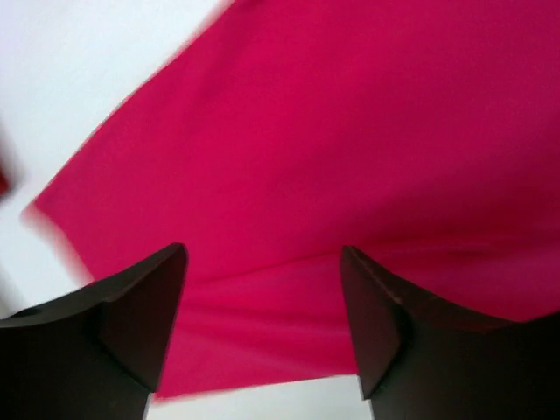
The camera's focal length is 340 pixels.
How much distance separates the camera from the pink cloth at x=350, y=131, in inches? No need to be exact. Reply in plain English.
Around 9 inches.

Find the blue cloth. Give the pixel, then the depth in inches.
I'd need a view that shows the blue cloth, and this one doesn't.

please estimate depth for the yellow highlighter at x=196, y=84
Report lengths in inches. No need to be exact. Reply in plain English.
The camera can't see the yellow highlighter from here.

